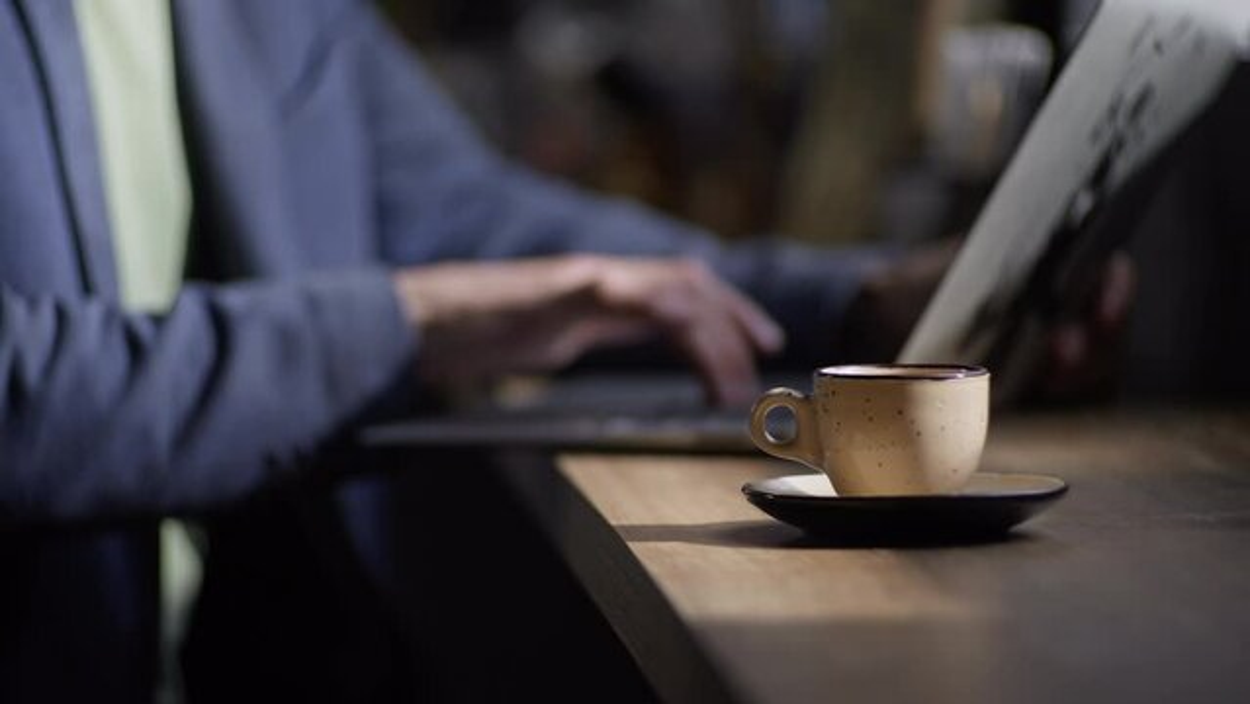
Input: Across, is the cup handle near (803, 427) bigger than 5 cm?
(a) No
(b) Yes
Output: a
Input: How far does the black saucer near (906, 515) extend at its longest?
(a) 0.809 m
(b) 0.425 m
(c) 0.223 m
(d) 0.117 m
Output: d
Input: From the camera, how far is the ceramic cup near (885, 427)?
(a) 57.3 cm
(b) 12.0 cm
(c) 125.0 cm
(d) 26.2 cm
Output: c
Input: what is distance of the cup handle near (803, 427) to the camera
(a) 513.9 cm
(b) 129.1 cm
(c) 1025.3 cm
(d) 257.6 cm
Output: b
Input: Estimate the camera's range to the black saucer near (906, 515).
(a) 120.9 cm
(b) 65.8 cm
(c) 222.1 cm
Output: a
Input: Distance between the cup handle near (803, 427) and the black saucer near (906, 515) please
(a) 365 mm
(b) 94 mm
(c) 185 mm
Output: b
